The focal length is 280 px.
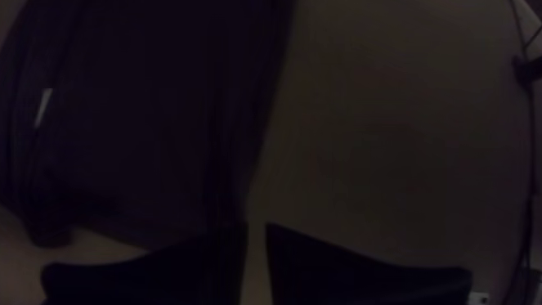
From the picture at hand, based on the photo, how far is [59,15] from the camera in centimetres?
17.0

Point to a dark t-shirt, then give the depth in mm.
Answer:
[154, 87], 178 mm

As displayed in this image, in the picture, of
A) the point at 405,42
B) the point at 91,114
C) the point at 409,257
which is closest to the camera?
the point at 91,114

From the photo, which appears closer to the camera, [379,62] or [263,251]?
[263,251]

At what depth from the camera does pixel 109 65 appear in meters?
0.170

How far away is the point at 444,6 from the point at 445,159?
0.186 meters

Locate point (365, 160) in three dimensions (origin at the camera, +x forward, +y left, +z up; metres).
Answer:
(0.201, -0.070, -0.006)

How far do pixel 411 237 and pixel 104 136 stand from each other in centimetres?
23.9

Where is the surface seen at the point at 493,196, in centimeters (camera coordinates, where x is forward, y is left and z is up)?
(22.5, -23.4, -4.4)

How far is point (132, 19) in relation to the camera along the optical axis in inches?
7.11

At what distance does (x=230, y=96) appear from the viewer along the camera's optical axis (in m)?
0.189

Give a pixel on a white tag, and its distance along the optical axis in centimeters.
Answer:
(43, 106), 15.1 centimeters

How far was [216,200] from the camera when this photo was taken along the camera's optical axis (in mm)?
177

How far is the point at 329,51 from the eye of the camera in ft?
0.690

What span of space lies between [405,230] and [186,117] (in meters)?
0.185

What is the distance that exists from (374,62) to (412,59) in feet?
0.151

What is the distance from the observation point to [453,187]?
0.215m

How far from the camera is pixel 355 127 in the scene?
20.4 cm

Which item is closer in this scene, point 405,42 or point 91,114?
point 91,114
